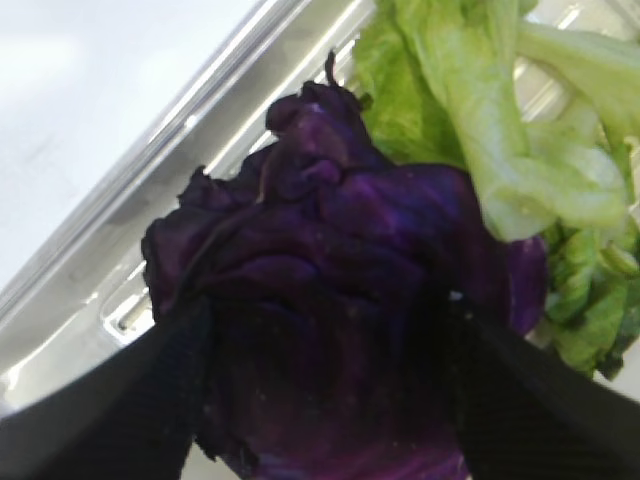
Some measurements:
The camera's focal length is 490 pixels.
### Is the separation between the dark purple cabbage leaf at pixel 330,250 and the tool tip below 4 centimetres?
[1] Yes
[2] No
[1]

